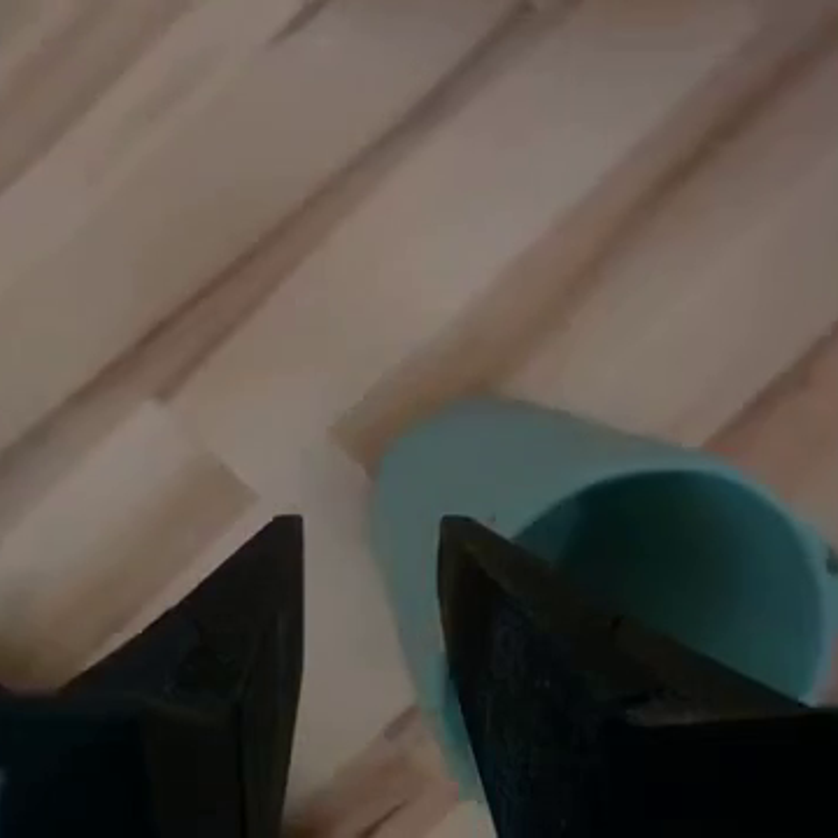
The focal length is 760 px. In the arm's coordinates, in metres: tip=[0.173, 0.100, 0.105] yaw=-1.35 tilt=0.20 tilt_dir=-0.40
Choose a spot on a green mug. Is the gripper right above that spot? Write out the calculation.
Green mug: pixel (627, 534)
Where the gripper would land: (301, 416)
Error right in the image ≈ 0.093 m
Error up in the image ≈ -0.032 m
Image right, in the arm's axes = (cos(yaw), sin(yaw)) = (cos(-1.35), sin(-1.35)) = (0.219, -0.976)
Image up, in the arm's axes = (-sin(yaw), cos(yaw)) = (0.976, 0.219)
Move = error right · image right + error up · image up = 0.093 · (0.219, -0.976) + (-0.032) · (0.976, 0.219) = (-0.011, -0.098) m
New position = tip + move = (0.173, 0.100) + (-0.011, -0.098) = (0.162, 0.002) m
Distance to move = √((-0.011)² + (-0.098)²) = 0.099 m
Lined up (within 0.02 m)? 0.099 ≥ 0.02, so no
